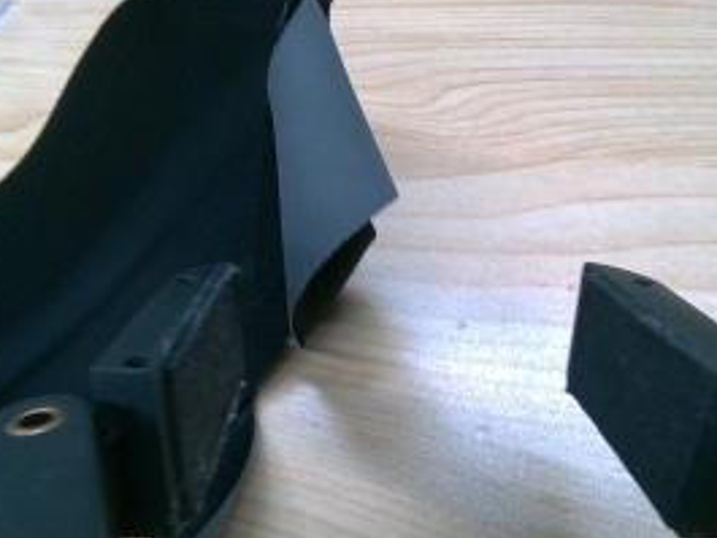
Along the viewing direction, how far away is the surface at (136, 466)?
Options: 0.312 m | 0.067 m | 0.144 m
0.067 m

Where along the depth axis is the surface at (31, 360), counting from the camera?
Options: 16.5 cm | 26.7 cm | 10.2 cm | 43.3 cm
16.5 cm

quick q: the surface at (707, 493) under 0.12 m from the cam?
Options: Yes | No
Yes

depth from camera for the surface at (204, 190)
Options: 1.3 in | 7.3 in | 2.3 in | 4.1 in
7.3 in

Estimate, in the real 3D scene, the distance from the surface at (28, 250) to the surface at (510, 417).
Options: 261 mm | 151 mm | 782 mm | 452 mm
151 mm

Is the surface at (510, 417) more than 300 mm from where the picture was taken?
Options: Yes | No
No

